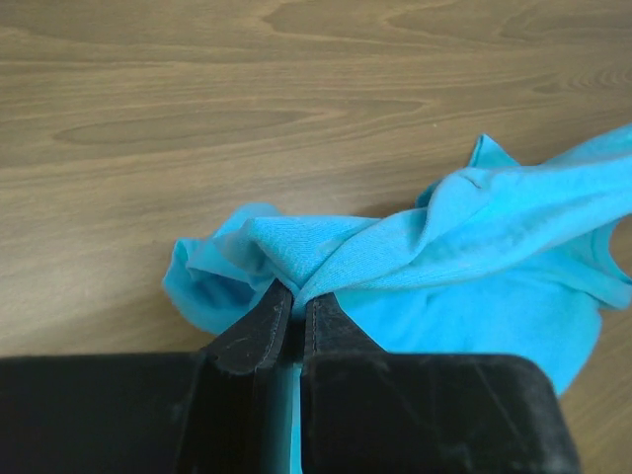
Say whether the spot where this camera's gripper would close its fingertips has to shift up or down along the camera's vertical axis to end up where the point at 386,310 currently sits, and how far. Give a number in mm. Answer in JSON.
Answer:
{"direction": "down", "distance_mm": 30}

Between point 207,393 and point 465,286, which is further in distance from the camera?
point 465,286

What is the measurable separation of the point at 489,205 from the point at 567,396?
233 mm

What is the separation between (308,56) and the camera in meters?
0.279

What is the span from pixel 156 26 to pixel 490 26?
0.303m

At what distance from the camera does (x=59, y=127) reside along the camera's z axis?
0.209m

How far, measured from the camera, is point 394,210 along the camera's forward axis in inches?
11.52

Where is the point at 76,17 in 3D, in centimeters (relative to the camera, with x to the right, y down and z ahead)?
(-13.9, -12.9, 21.9)

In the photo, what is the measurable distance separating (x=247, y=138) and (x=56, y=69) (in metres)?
0.110

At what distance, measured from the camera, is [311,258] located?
0.129m

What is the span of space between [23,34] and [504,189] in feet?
0.942

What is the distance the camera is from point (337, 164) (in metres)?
0.278

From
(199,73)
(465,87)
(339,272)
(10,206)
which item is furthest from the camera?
(465,87)

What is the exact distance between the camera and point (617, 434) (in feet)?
1.205

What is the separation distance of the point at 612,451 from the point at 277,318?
42.7 centimetres

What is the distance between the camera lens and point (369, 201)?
0.285m

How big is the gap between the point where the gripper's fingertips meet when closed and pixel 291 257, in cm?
2.5

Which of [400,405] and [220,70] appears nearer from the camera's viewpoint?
[400,405]

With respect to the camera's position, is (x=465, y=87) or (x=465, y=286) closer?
(x=465, y=286)

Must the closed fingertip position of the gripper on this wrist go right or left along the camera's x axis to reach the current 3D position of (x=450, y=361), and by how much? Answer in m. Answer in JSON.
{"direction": "right", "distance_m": 0.017}

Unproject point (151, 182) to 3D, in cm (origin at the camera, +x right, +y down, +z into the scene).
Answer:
(-9.8, -3.5, 22.5)

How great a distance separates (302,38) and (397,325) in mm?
216

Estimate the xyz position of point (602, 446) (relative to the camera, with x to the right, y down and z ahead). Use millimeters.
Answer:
(265, 190, 357)

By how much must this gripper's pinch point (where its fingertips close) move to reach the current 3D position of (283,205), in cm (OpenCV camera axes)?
(-1.7, -4.1, 10.7)

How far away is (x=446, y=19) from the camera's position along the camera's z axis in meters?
0.343

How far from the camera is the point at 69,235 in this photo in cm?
20.5

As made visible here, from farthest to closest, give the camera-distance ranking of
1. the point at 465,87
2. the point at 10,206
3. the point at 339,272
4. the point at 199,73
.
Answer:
the point at 465,87, the point at 199,73, the point at 10,206, the point at 339,272
